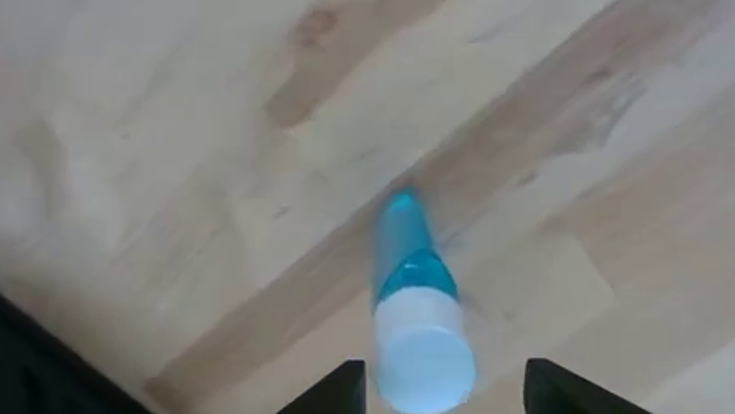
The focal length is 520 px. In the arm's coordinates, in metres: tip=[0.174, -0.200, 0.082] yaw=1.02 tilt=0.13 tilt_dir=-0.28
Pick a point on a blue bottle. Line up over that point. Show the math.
Blue bottle: at (424, 336)
Going straight down, the gripper lands at: (442, 376)
Gap right in the image ≈ -0.004 m
Gap up in the image ≈ 0.010 m
Image right, in the arm's axes = (cos(yaw), sin(yaw)) = (cos(1.02), sin(1.02)) = (0.523, 0.852)
Image up, in the arm's axes = (-sin(yaw), cos(yaw)) = (-0.852, 0.523)
Move = gap right × image right + gap up × image up = -0.004 × (0.523, 0.852) + 0.010 × (-0.852, 0.523) = (-0.011, 0.002) m
New position = tip + move = (0.174, -0.200) + (-0.011, 0.002) = (0.163, -0.198) m
Distance to move = √((-0.011)² + 0.002²) = 0.011 m
Lined up to begin with (within 0.02 m)? 0.011 < 0.02, so yes
